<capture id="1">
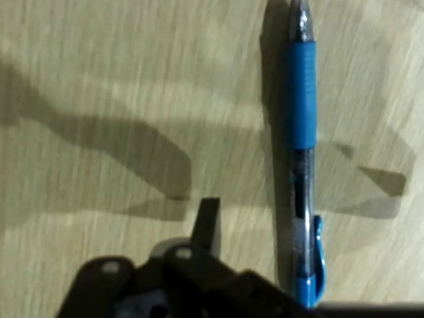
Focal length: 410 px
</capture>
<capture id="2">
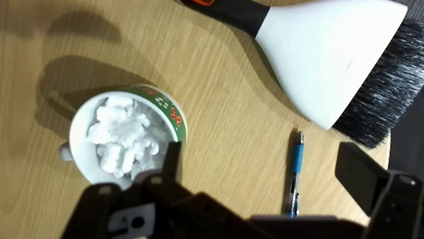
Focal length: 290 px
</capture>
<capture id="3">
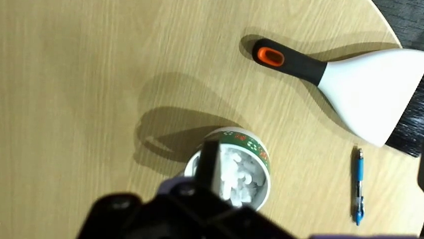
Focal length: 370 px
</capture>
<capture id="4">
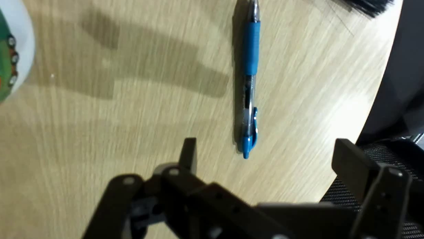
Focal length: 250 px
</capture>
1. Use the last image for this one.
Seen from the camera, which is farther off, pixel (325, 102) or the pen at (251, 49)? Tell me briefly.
Probably pixel (325, 102).
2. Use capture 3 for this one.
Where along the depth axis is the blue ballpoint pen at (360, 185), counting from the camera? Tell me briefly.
Maybe 561 mm.
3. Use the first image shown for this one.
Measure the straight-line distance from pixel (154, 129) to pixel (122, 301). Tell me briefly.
Around 73 mm.
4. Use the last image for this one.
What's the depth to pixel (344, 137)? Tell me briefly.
Its depth is about 236 mm.
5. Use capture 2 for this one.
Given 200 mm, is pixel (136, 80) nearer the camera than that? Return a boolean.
false
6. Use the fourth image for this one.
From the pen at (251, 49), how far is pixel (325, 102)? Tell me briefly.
Roughly 86 mm in a straight line.
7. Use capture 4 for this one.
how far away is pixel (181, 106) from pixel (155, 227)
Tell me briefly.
I get 173 mm.
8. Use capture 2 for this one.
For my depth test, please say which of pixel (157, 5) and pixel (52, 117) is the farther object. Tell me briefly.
Pixel (52, 117) is more distant.
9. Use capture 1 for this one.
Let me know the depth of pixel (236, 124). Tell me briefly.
It's 154 mm away.
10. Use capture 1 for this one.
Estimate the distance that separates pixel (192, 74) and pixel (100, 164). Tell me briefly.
Estimated: 51 mm.
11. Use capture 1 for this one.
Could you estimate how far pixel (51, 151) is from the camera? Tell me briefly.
Somewhere near 162 mm.
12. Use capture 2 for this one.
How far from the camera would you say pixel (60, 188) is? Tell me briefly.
It's roughly 423 mm from the lens.
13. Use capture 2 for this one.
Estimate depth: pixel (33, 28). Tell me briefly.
The depth is 352 mm.
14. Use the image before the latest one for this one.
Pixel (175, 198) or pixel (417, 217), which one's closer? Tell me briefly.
Pixel (175, 198) is nearer the lens.
